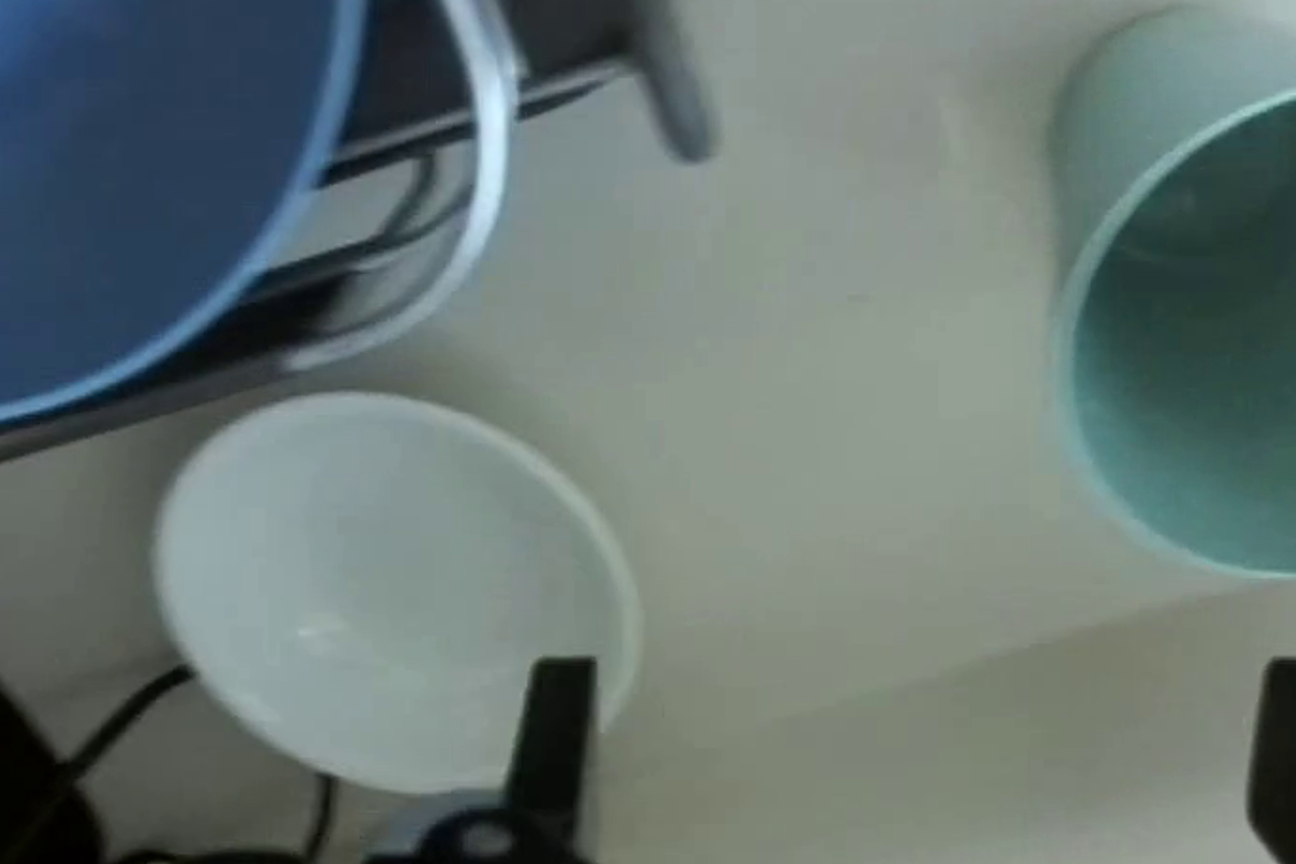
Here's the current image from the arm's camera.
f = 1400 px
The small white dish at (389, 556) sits 0.409m from the camera.
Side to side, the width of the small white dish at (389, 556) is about 0.138m.
